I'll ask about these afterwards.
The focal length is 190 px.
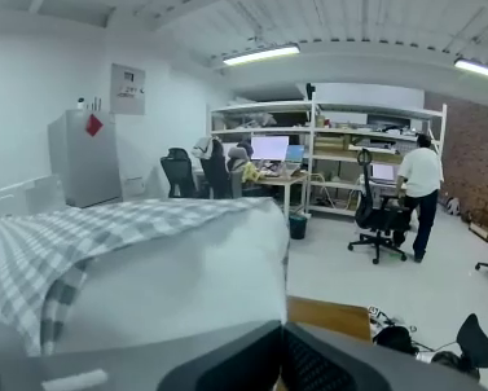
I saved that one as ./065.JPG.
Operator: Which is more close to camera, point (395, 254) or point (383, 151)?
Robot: point (395, 254)
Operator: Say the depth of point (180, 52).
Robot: 263 cm
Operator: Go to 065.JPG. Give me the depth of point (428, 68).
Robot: 191 cm
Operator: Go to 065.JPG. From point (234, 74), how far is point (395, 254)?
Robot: 397 cm
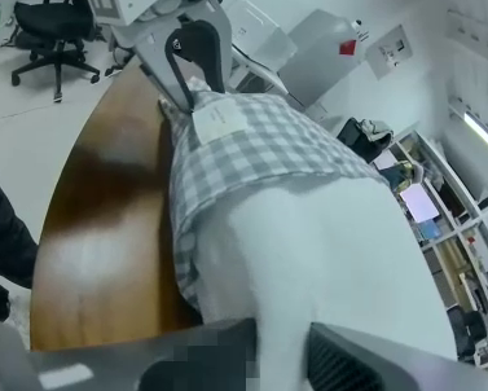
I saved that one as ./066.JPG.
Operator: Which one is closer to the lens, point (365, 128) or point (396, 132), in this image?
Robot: point (365, 128)
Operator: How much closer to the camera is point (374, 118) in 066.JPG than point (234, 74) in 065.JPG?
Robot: 129 cm
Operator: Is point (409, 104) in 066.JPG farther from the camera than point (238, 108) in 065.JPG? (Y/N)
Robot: N
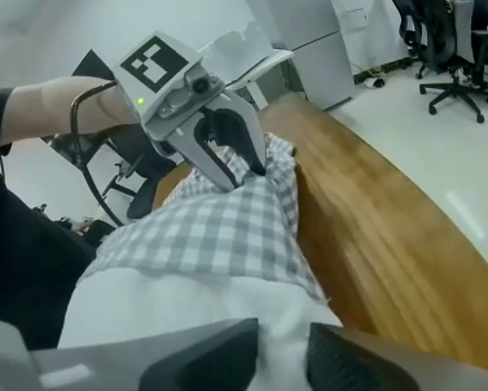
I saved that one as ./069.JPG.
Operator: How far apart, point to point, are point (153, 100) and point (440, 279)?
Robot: 35 cm
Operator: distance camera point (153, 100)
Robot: 21 cm
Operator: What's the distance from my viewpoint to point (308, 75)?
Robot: 151 cm
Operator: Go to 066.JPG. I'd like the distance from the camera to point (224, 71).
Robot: 24 cm
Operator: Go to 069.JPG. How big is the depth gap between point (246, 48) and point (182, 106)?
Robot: 83 cm
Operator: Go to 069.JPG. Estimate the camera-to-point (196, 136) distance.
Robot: 24 cm
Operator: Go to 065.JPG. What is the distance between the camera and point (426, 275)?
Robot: 121 cm
